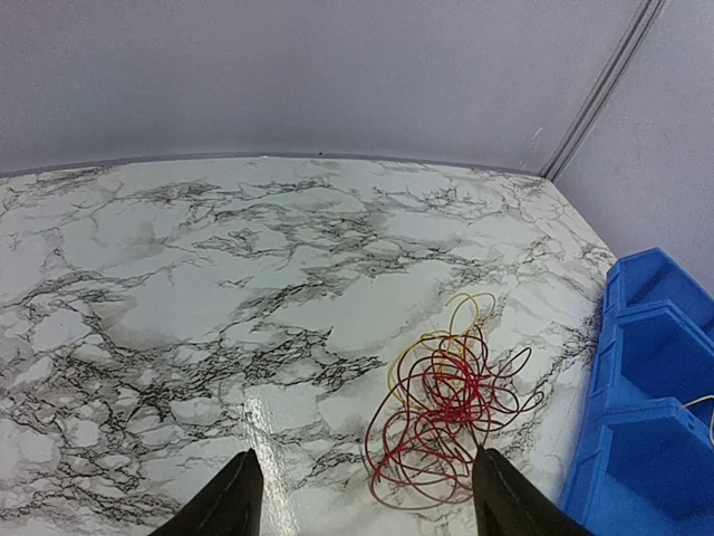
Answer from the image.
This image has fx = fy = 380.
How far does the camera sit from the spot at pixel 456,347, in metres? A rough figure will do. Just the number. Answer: 0.36
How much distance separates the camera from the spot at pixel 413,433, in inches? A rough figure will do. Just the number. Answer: 11
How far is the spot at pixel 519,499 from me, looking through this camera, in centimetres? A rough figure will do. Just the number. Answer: 6
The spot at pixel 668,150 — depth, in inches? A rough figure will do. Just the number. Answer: 21
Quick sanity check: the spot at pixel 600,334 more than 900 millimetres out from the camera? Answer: No
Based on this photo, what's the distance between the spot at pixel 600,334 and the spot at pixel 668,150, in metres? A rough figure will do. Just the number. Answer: 0.44
